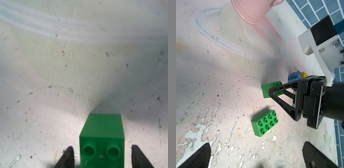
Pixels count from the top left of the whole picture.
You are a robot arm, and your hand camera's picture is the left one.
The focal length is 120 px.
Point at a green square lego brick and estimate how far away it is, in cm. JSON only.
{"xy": [102, 149], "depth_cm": 8.3}
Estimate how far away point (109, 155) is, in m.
0.08
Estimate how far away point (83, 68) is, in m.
0.12
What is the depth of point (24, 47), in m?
0.12
